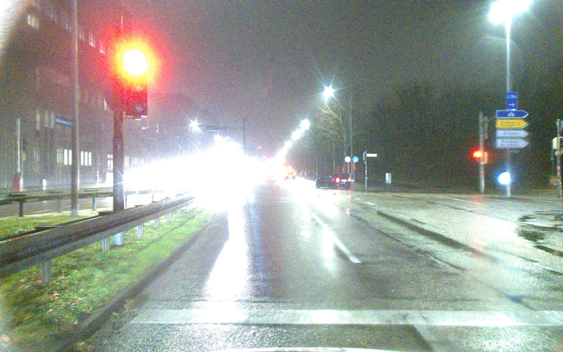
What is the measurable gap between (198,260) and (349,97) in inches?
1960

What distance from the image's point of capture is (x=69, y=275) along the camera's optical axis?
5862 mm

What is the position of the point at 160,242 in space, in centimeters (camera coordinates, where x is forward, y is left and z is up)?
(891, 236, -124)

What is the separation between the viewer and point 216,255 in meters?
9.02

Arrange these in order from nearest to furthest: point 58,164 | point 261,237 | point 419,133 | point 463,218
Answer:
point 261,237 → point 463,218 → point 58,164 → point 419,133

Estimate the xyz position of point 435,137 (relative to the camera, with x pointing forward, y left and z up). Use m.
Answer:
(62.60, -19.77, 4.52)

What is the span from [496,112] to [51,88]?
45208 mm

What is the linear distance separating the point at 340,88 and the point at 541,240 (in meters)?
48.8

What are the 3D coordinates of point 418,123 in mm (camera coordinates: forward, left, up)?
(69596, -19511, 6946)

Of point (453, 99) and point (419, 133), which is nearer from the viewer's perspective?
point (453, 99)

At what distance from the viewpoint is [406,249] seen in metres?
9.72

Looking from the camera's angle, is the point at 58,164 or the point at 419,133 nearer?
the point at 58,164

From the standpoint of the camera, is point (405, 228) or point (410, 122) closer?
point (405, 228)

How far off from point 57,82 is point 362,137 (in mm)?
36861

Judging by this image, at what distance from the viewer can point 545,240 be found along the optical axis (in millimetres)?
10992

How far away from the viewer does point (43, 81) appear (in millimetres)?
49361

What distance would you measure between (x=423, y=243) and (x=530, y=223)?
6.10 m

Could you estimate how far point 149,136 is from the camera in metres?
67.0

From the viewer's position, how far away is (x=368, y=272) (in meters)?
7.38

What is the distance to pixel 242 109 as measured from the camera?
138ft

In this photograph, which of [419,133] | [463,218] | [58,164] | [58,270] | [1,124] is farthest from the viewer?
[419,133]

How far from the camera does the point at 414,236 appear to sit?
11625 millimetres

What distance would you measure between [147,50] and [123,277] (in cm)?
442
